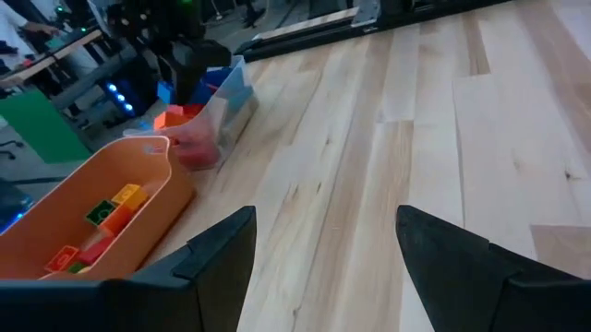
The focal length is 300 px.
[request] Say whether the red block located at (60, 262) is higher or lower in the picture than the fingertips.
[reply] lower
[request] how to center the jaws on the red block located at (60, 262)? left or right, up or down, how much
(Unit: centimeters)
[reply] left 29.1 centimeters / down 16.7 centimeters
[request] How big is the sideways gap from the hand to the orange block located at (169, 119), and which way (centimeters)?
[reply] left 18.0 centimeters
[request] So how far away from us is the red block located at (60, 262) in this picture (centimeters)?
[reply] 34.8 centimeters
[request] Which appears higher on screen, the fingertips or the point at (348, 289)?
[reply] the fingertips
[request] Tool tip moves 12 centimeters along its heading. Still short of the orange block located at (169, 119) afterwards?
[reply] yes
